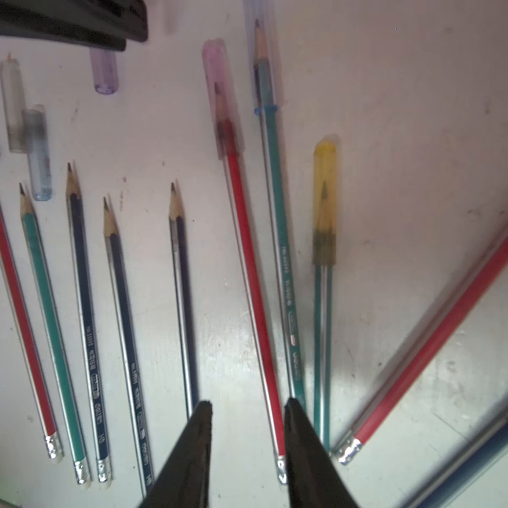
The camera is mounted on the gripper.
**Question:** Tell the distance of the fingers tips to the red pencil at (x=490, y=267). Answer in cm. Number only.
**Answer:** 10.2

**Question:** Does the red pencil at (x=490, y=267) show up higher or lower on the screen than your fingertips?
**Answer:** higher

